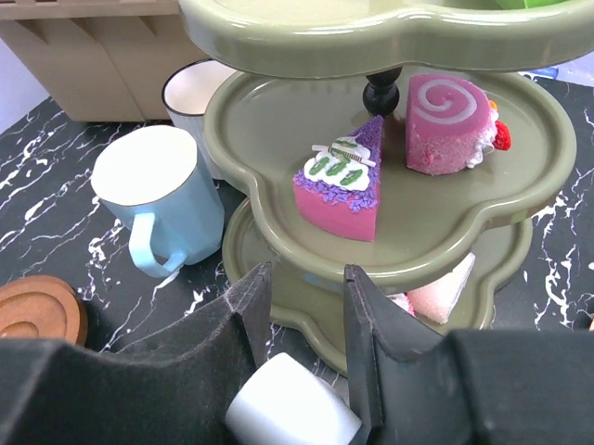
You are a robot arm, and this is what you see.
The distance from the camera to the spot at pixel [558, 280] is 328 mm.
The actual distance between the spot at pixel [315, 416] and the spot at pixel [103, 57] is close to 452 mm.
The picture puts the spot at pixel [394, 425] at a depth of 60 mm.
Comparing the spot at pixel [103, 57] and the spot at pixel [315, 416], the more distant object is the spot at pixel [103, 57].
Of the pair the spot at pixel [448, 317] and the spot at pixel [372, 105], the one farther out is the spot at pixel [448, 317].
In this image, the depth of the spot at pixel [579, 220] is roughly 358 mm.
